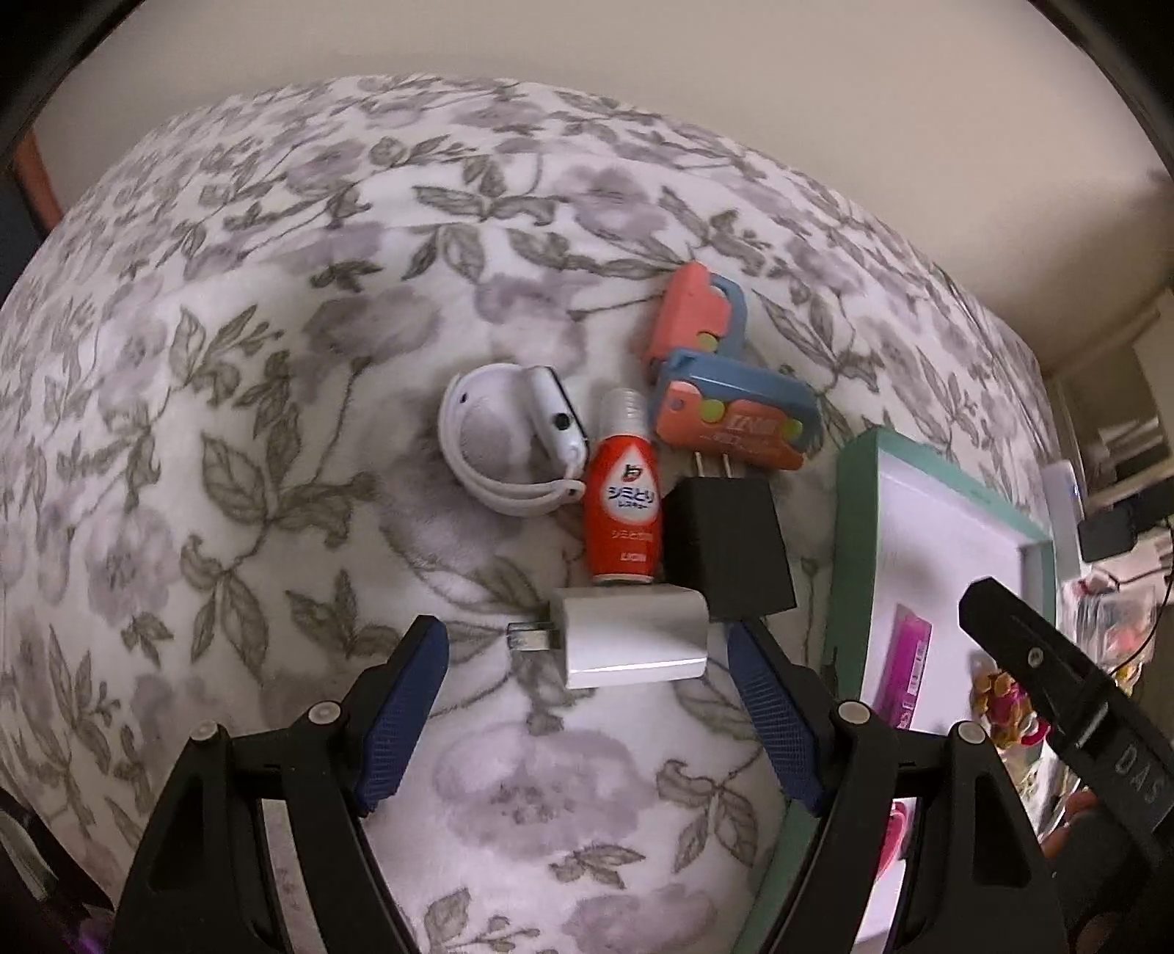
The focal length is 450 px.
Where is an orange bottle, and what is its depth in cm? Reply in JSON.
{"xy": [621, 501], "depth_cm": 15.6}
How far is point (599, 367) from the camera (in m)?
0.192
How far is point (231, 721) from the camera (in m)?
0.120
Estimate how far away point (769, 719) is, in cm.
8.8
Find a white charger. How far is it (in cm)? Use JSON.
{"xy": [613, 634], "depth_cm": 12.1}
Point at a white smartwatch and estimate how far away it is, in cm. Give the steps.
Position in the image: (536, 385)
Opposite edges: (447, 463), (578, 417)
Span in pixels = sqrt((578 - 447)^2 + (463 - 417)^2) = 139 px
Actual span: about 4.8 cm
Distance = focal length * actual span / span in pixels = 450 * 4.8 / 139 = 15.5 cm
